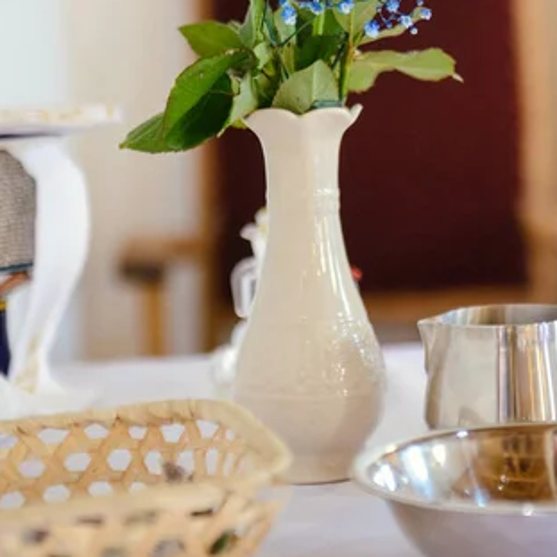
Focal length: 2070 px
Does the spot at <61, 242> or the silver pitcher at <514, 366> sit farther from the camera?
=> spot at <61, 242>
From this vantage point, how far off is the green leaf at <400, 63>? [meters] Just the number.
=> 1.187
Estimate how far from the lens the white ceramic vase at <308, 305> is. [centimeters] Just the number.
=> 116.6
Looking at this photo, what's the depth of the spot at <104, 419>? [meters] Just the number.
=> 1.095
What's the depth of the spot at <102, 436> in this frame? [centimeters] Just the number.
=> 112.5
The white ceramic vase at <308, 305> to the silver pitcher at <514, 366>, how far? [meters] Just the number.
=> 0.124
